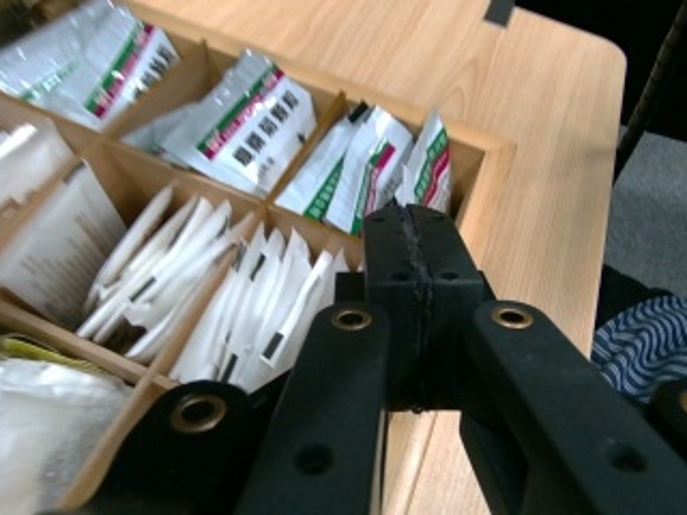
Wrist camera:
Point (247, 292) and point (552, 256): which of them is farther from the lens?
point (552, 256)

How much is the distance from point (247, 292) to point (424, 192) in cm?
about 7.7 cm

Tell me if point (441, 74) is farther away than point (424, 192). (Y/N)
Y

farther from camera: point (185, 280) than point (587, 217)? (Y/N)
N

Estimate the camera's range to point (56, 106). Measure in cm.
about 18.0 cm

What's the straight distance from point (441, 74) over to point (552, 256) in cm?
about 16.6 cm

